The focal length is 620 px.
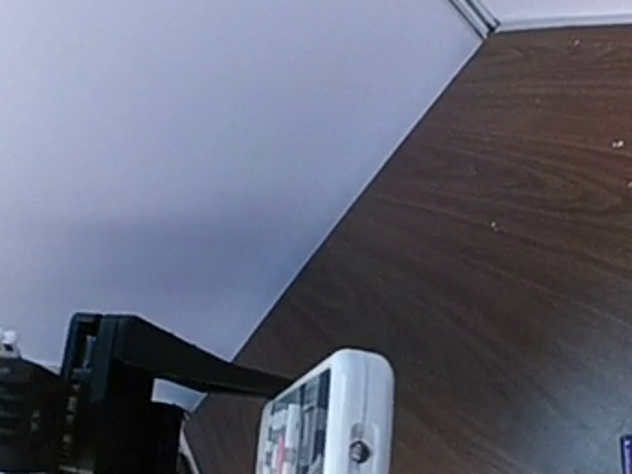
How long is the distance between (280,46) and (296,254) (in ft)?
0.938

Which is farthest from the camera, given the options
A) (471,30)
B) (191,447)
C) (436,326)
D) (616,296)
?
(471,30)

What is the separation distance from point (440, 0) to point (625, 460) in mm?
741

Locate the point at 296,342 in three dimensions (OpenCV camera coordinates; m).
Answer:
(-0.023, 0.121, 0.711)

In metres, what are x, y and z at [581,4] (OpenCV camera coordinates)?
(0.324, -0.295, 0.693)

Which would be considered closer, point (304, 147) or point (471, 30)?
point (304, 147)

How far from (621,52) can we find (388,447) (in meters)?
0.585

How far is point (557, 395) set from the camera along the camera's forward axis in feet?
1.310

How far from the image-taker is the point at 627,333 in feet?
1.267

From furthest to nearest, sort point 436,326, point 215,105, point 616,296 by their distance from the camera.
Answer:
1. point 215,105
2. point 436,326
3. point 616,296

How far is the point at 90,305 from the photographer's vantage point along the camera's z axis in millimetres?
782

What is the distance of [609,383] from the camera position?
1.224 feet

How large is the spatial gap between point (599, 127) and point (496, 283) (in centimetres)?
18.5

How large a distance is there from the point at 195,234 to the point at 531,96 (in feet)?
1.495

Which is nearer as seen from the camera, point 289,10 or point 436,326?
point 436,326

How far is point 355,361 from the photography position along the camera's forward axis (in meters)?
0.155

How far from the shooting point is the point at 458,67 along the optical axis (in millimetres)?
912

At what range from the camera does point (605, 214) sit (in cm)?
47.1

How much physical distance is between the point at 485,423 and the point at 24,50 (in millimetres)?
664

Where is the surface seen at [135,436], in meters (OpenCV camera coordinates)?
(-0.082, 0.087, 0.260)

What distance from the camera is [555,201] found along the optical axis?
0.528 m

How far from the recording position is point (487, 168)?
2.106 ft

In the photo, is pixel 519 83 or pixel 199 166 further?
pixel 199 166
